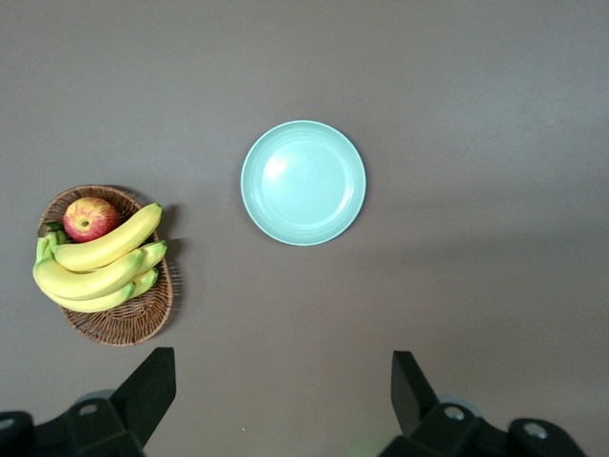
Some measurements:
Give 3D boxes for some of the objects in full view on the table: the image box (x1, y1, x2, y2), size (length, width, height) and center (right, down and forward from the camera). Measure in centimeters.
1. turquoise plate: [241, 120, 366, 246], [19.4, 19.4, 2.0], [-0.2, -7.2, 60.3] cm

